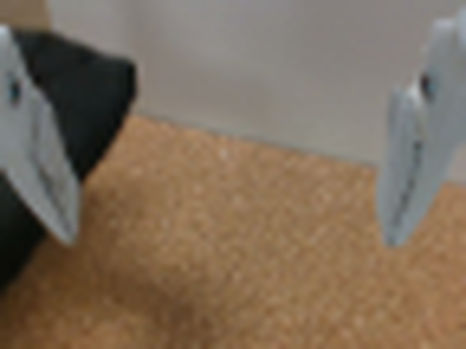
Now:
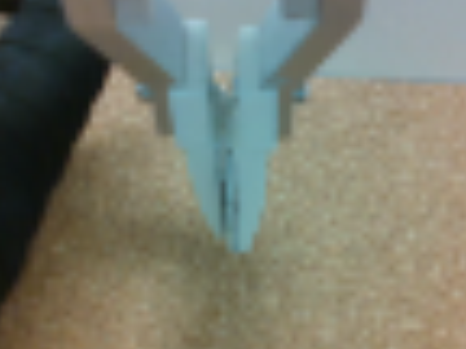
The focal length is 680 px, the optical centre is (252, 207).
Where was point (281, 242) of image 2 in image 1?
[242, 310]
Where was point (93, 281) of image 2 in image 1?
[69, 320]
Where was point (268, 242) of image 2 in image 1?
[230, 308]
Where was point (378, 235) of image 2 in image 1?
[329, 318]
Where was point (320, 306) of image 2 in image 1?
out of view
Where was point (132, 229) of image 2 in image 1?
[114, 277]
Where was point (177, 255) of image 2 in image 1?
[147, 308]
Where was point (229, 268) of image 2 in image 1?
[190, 327]
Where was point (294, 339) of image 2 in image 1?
out of view
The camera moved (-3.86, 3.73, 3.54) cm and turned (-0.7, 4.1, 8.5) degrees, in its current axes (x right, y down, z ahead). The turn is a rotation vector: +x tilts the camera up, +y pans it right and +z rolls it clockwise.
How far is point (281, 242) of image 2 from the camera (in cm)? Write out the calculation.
Match in image 1: (242, 310)
Lens distortion: small
Corrected for the turn = (242, 310) rotated by (0.7, -4.1, -8.5) degrees = (208, 306)
Disparity in x = 208 − 281 = -73 px
Pixels from centre = 208 − 252 = -44 px
Depth = (focal length × move right − pixels from centre × move ahead) ÷ disparity = (680 × (-3.86) − (-44) × 3.54) ÷ (-73) = (-2624.8 − (-155.76)) ÷ (-73) = -2469.04 ÷ (-73) = 33.8 cm
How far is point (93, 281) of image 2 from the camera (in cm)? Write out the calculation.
Match in image 1: (69, 320)
Lens distortion: small
Corrected for the turn = (69, 320) rotated by (0.7, -4.1, -8.5) degrees = (35, 344)
Disparity in y = 344 − 281 = 63 px
Pixels from centre = 344 − 207 = 137 px
Depth = (focal length × move down − pixels from centre × move ahead) ÷ disparity = (680 × 3.73 − 137 × 3.54) ÷ 63 = (2536.4 − 484.98) ÷ 63 = 2051.42 ÷ 63 = 32.6 cm
